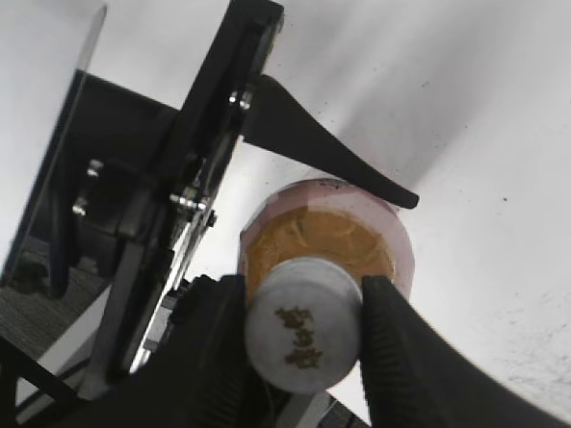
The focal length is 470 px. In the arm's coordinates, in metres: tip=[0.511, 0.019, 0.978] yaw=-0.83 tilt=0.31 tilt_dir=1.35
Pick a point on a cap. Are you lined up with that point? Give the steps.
Cap: pixel (303, 322)
Spot straight below the gripper: (305, 312)
Error right in the picture ~ 0.001 m
Error up in the picture ~ 0.001 m
Picture right, in the arm's axes = (cos(yaw), sin(yaw)) = (cos(-0.83), sin(-0.83)) = (0.675, -0.738)
Picture up, in the arm's axes = (-sin(yaw), cos(yaw)) = (0.738, 0.675)
Move = error right * picture right + error up * picture up = 0.001 * (0.675, -0.738) + 0.001 * (0.738, 0.675) = (0.001, 0.000) m
Target = tip + move = (0.511, 0.019) + (0.001, 0.000) = (0.512, 0.019) m
Length of the move = sqrt(0.001**2 + 0.000**2) = 0.001 m
Lined up (within 0.02 m)? 0.001 < 0.02, so yes
